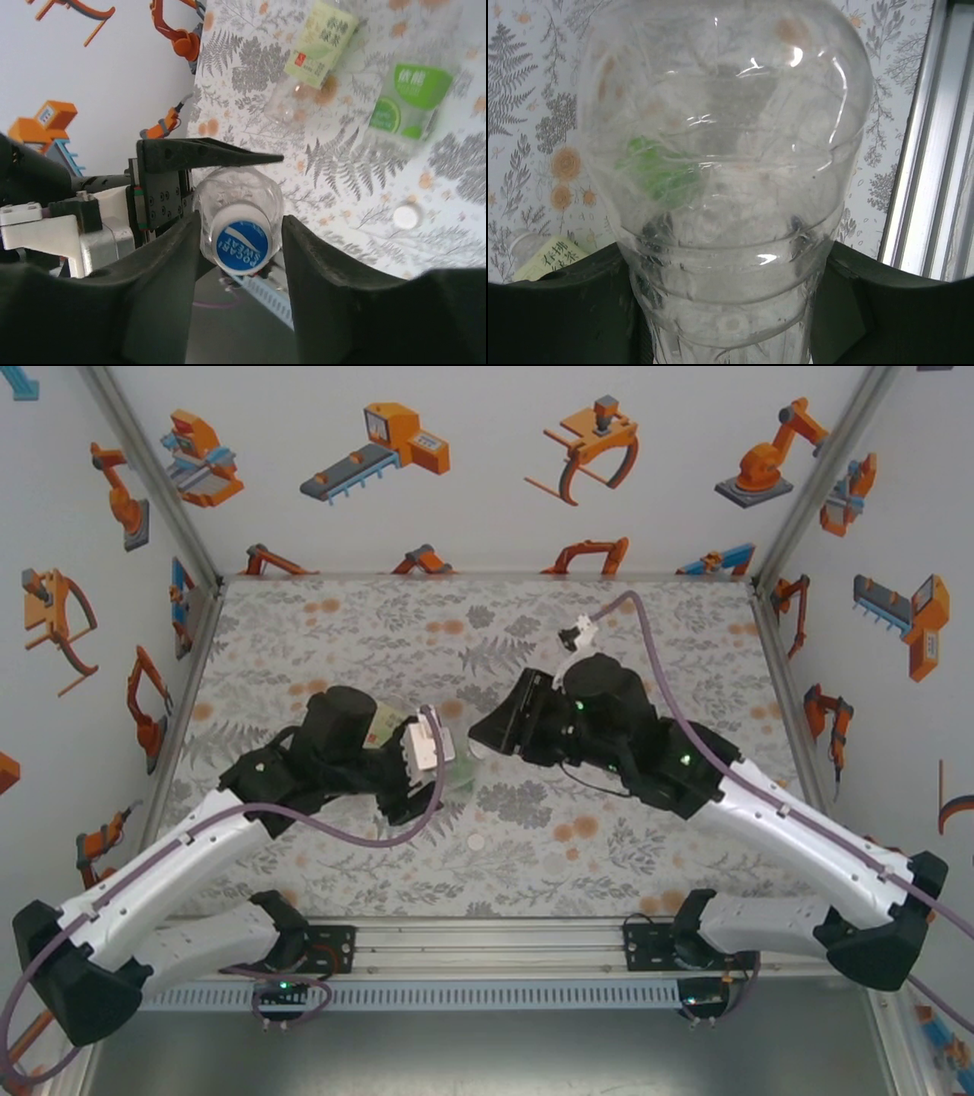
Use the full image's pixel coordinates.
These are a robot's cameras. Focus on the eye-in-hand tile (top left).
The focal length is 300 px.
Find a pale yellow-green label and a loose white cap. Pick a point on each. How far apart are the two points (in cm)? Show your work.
Pale yellow-green label: at (323, 33), depth: about 39.2 cm
Loose white cap: at (405, 217), depth: about 35.8 cm
Gap in the image plane: about 25.5 cm
Depth gap = 39.2 - 35.8 = 3.4 cm
Total distance = sqrt(gap in the image plane^2 + depth gap^2) = sqrt(25.5^2 + 3.4^2) = 25.7 cm
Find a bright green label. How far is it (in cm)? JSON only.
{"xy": [410, 102], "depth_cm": 31.0}
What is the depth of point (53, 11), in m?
0.546
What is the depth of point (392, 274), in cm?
38.1
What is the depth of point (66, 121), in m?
0.613
